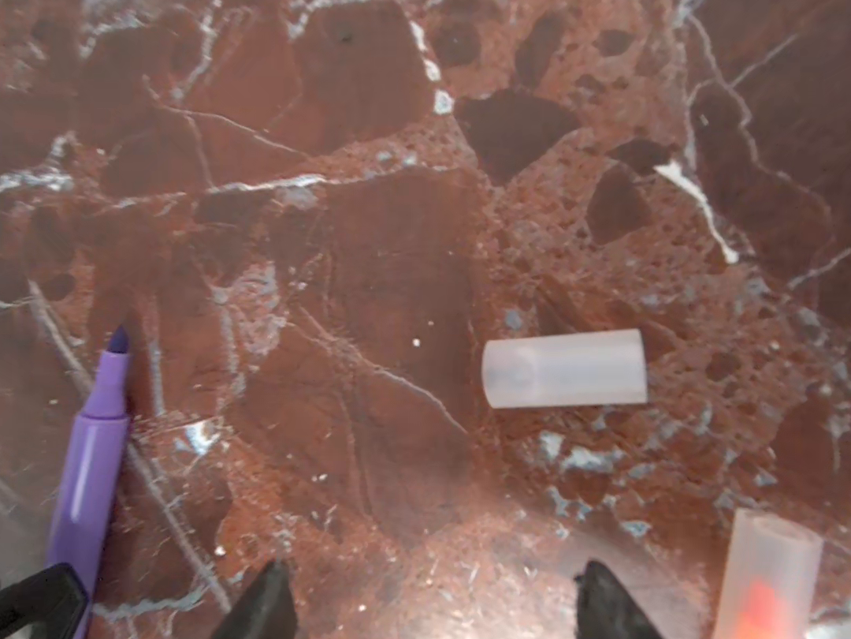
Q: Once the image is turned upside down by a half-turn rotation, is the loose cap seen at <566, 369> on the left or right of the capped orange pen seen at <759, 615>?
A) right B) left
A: A) right
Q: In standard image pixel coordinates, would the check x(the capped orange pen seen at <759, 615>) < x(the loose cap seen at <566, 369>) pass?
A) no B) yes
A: A) no
